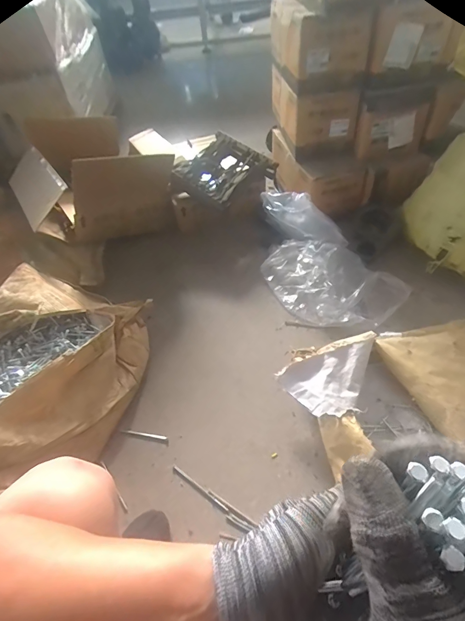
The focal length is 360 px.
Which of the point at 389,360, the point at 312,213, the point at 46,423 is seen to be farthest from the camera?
the point at 312,213

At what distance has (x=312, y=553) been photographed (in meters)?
0.222

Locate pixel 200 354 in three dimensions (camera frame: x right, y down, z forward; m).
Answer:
(-0.091, 0.125, 1.002)

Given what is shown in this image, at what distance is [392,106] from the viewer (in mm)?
1065

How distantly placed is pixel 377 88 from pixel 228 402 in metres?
0.988

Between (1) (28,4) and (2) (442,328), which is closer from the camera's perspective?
(2) (442,328)

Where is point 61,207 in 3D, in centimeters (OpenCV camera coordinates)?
(-54.4, -32.8, 113.1)

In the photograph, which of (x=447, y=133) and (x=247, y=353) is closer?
(x=247, y=353)

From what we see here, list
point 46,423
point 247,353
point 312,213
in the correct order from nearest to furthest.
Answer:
point 46,423 < point 247,353 < point 312,213

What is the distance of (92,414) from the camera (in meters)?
0.828

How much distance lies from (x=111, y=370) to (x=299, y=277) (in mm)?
601

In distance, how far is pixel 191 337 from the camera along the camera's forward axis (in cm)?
104.2

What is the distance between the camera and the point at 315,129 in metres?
1.112

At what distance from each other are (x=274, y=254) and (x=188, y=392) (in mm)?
519

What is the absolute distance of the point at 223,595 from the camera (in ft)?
0.717

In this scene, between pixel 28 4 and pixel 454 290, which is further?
pixel 28 4

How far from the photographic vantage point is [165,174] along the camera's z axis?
1193 mm

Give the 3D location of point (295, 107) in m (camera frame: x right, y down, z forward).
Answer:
(0.193, -0.622, 1.094)

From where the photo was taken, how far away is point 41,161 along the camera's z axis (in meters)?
1.121

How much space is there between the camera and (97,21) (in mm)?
1979

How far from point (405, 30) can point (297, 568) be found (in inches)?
47.63

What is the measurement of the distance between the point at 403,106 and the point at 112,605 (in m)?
1.289

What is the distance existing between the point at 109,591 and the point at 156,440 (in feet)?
2.063
